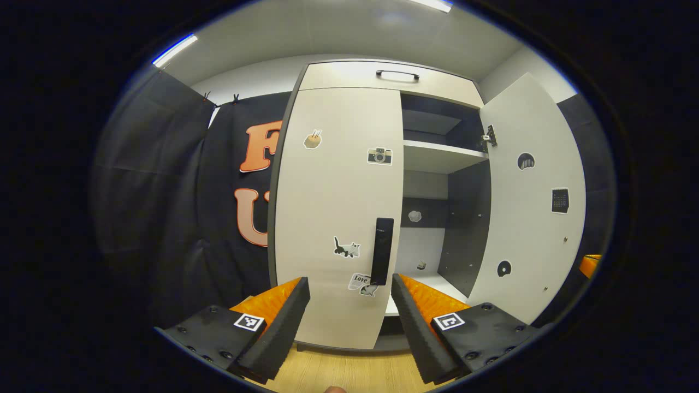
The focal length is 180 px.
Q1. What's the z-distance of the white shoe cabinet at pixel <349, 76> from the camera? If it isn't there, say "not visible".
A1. Roughly 367 mm.

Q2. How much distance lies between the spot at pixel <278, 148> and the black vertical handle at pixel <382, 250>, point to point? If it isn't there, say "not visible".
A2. Roughly 334 mm.

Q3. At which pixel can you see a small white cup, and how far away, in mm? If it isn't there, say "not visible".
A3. not visible

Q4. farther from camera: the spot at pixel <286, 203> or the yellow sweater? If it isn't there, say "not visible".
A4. not visible

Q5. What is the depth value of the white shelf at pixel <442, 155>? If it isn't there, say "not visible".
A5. Roughly 408 mm.

